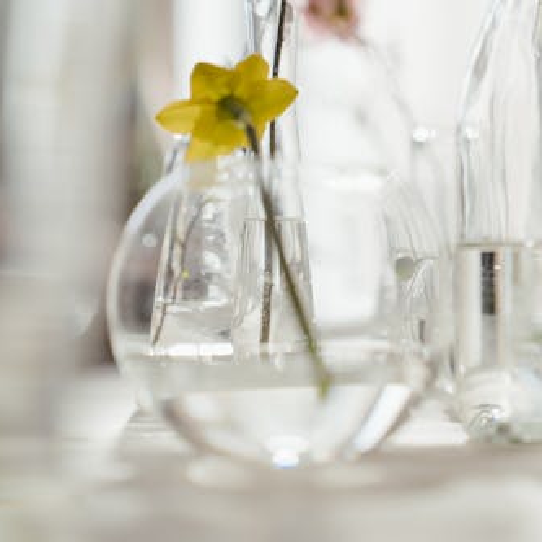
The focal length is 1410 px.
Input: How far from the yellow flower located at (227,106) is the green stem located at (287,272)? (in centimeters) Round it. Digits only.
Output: 6
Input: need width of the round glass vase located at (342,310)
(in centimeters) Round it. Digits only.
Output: 10
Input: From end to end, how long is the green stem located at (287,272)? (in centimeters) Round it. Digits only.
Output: 9
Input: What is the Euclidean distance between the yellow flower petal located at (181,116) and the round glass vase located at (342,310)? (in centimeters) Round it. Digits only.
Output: 9
